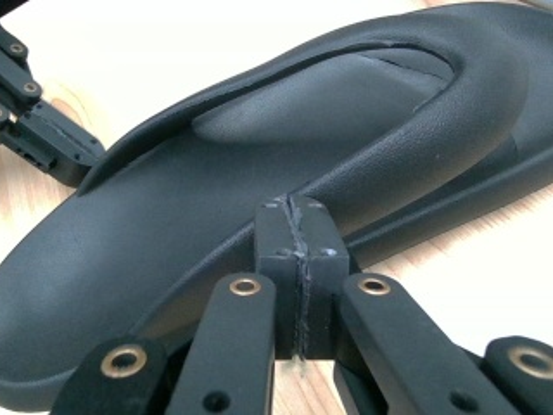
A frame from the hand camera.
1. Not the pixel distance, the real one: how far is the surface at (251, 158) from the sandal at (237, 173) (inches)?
0.4
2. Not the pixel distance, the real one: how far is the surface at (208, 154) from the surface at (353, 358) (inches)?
4.5
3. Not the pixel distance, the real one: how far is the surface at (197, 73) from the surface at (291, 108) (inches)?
4.0
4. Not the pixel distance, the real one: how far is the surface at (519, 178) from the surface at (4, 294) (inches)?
8.1
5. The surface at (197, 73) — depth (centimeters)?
23.3
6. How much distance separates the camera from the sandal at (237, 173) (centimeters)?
15.6
